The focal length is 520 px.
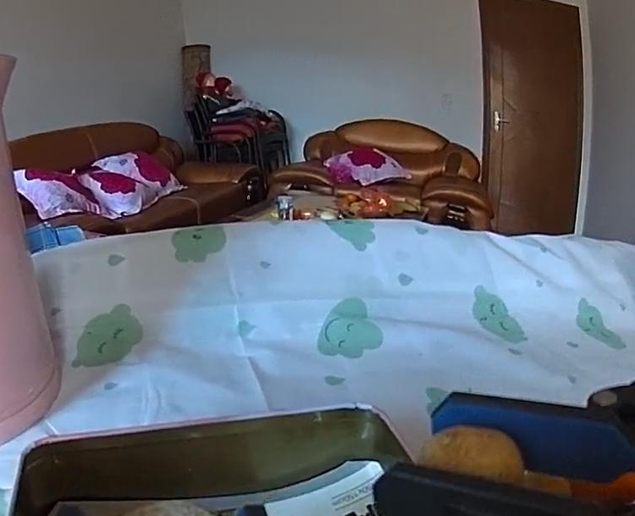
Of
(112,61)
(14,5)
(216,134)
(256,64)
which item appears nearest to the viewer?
(14,5)

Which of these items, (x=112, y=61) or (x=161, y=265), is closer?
(x=161, y=265)

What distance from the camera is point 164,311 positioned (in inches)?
14.25

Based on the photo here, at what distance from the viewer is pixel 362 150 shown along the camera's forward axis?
366.4cm

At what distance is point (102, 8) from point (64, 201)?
2.024 metres

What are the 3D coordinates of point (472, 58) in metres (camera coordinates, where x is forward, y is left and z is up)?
(3.964, -1.363, 1.673)

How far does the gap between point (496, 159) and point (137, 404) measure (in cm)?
429.8

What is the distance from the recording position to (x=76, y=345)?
0.333 meters

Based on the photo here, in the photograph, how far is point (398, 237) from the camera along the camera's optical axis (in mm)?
455

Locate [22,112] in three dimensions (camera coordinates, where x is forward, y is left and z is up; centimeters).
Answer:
(265.4, 164.4, 96.4)

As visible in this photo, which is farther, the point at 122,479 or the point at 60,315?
the point at 60,315

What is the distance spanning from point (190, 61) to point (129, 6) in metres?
0.891

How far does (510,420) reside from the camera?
12.0 centimetres

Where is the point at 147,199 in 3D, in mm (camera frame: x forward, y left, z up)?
(2679, 887, 333)

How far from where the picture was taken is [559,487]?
11.6 cm

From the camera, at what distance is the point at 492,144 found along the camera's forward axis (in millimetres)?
4116

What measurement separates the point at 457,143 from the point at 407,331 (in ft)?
13.355

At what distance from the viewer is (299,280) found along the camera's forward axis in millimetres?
405

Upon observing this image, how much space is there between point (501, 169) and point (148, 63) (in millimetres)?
2944

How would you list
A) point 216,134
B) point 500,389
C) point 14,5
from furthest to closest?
1. point 216,134
2. point 14,5
3. point 500,389

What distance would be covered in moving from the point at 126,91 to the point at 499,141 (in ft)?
9.654

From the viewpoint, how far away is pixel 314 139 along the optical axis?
405.2cm

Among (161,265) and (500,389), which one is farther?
(161,265)
